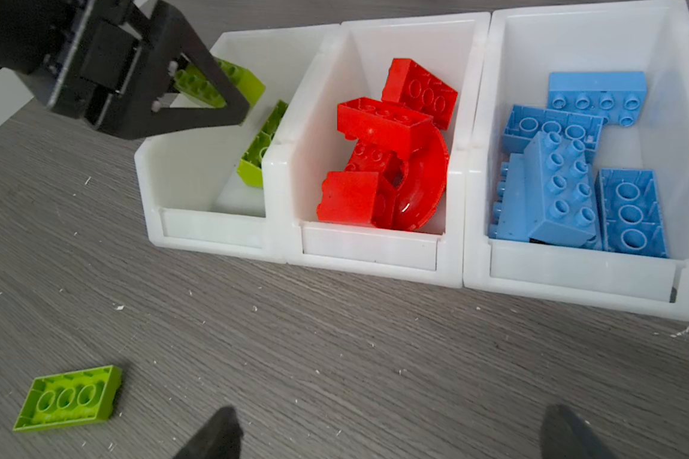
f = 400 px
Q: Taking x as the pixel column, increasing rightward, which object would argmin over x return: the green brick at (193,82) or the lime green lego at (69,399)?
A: the lime green lego
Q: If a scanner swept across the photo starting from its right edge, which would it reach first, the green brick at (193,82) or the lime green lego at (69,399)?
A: the green brick
